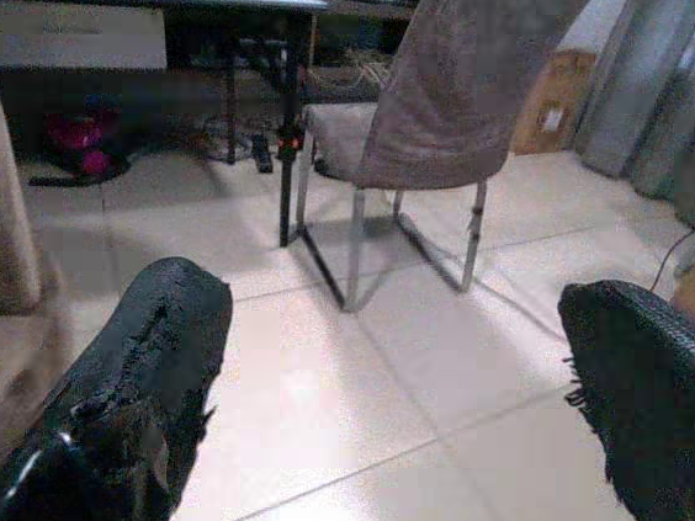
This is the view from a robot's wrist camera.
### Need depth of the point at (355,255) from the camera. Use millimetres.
1186 mm

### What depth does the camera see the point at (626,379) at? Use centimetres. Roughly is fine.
8 cm

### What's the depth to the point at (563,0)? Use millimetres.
855 mm

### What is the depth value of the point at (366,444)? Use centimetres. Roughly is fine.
98 cm

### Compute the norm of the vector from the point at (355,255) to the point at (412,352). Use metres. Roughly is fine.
0.27 m

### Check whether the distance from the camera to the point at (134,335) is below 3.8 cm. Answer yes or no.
no

